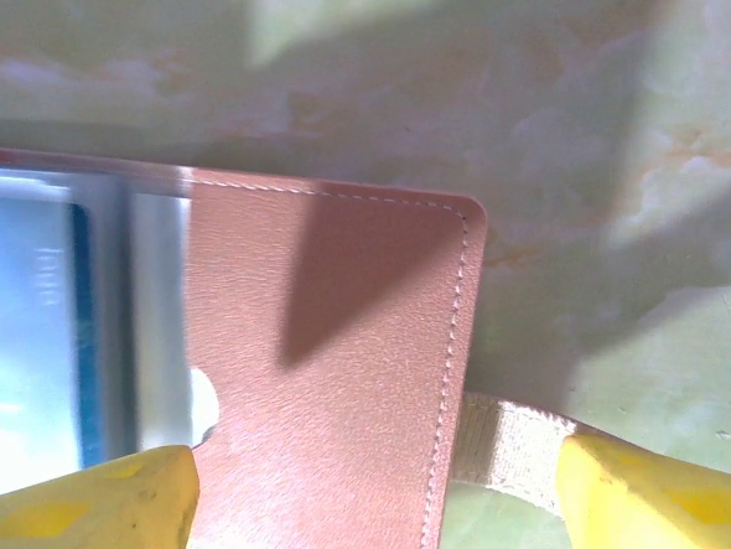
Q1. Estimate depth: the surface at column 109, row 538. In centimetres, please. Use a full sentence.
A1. Looking through the camera, the surface at column 109, row 538 is about 6.5 cm away.

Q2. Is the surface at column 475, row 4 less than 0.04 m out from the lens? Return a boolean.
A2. false

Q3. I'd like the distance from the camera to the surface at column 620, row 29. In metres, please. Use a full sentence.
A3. Looking through the camera, the surface at column 620, row 29 is about 0.096 m away.

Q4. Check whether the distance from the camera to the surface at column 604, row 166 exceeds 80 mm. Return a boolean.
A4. true

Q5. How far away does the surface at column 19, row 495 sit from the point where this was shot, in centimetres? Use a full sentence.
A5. From the lens, the surface at column 19, row 495 is about 7.2 cm away.

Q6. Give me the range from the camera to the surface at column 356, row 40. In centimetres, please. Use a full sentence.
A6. The range from the camera to the surface at column 356, row 40 is 9.8 cm.

